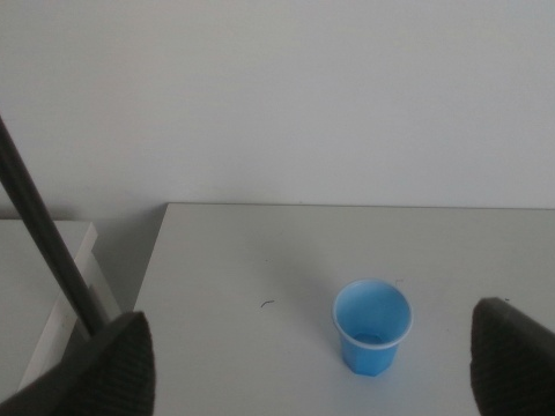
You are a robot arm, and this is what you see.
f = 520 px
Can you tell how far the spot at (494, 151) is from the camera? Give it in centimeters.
57.8 cm
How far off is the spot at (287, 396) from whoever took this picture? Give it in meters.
0.489 m
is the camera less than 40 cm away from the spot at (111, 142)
no
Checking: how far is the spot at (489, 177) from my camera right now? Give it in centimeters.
60.6 cm
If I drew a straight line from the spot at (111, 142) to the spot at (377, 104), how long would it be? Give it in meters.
0.308 m
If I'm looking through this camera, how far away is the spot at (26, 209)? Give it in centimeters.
37.7 cm
